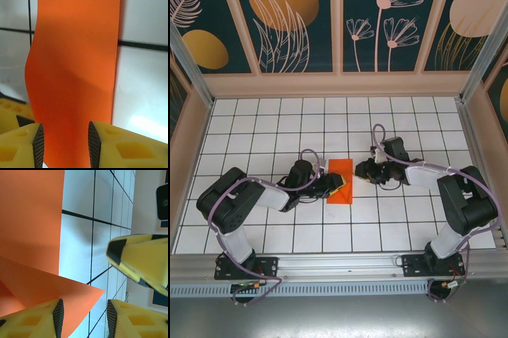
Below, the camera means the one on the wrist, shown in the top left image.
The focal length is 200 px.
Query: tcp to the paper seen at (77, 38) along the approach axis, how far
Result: 79 mm ahead.
